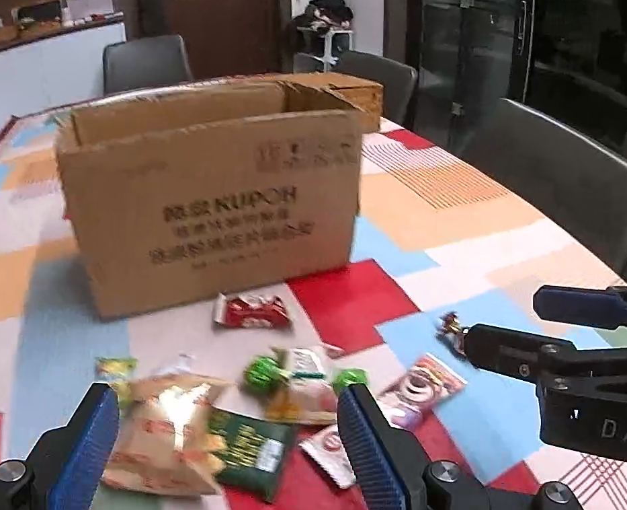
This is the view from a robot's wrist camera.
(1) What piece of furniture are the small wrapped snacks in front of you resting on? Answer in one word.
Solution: Table
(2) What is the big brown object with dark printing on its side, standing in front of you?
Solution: A cardboard box
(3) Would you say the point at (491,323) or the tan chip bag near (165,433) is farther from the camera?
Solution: The point at (491,323).
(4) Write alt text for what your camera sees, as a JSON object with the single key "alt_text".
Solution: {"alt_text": "Robot grippers reach over a colourful patchwork tablecloth with small wrapped snacks scattered in front of a cardboard box."}
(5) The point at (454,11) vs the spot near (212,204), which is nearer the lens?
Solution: The spot near (212,204).
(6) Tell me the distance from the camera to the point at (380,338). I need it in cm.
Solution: 31.4 centimeters.
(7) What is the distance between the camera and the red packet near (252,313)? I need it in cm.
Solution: 30.6 centimeters.
